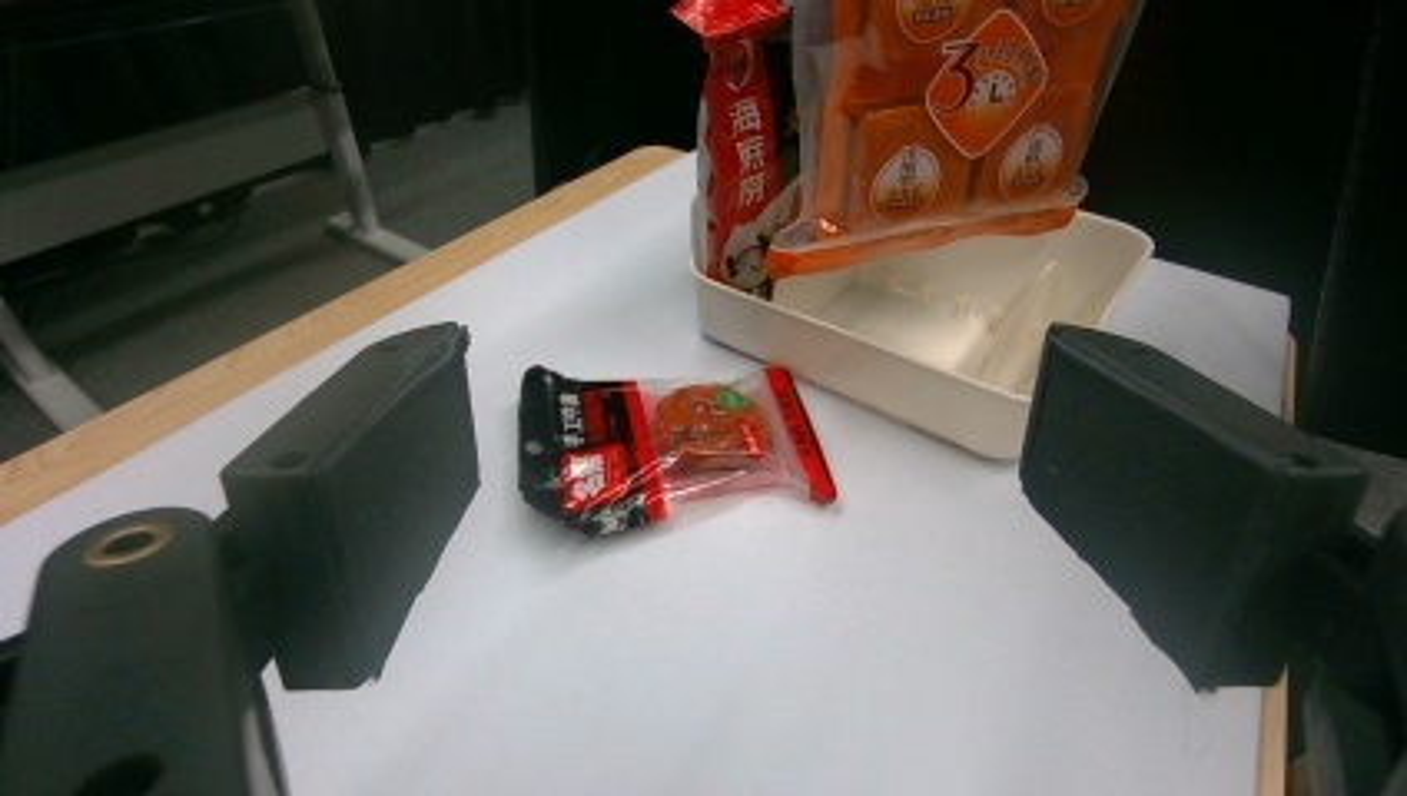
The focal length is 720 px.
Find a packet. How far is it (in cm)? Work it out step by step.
Pixel: (632, 446)
Endpoints: (519, 449), (821, 449)
Size in pixels = 821 - 519 = 302 px
Actual size ≈ 15.3 cm
Distance = focal length * actual size / size in pixels = 720 * 15.3 / 302 = 36.5 cm
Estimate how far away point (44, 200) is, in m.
1.356
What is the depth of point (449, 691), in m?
0.280
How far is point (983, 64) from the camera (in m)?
0.348
